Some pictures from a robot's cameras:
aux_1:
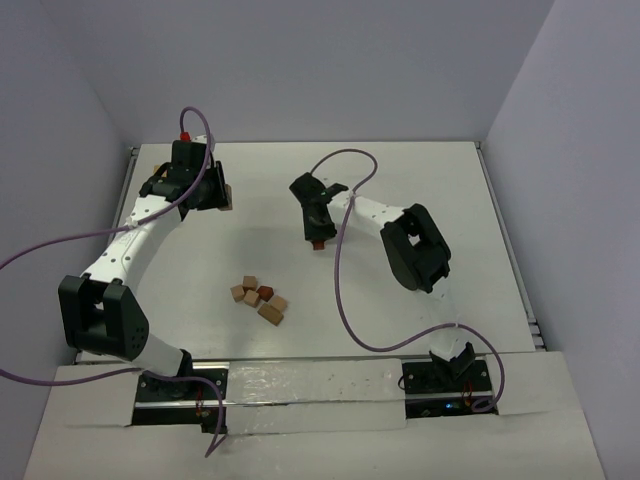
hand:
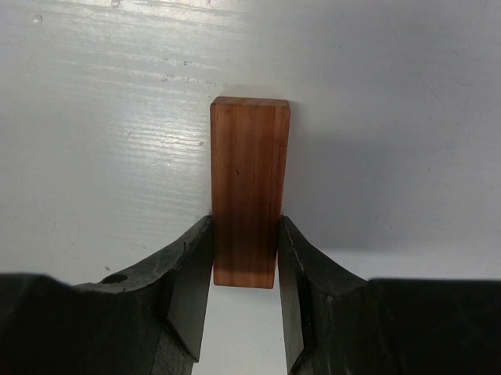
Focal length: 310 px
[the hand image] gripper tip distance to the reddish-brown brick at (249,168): 4 cm
